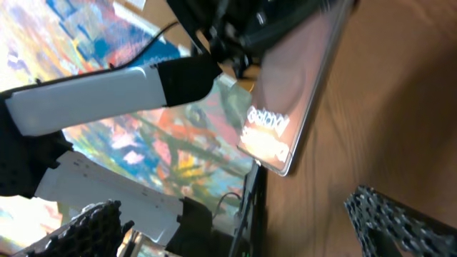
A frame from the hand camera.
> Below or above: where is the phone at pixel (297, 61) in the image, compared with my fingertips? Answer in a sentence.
In the image, the phone at pixel (297, 61) is above the fingertips.
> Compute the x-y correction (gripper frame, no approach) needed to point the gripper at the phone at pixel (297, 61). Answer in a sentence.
Go 4.9 centimeters to the right and 4.6 centimeters up.
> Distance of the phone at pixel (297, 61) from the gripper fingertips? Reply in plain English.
Distance from the fingertips to the phone at pixel (297, 61): 11.5 centimeters.
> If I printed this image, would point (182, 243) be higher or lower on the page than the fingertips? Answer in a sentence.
Point (182, 243) is lower in the image.
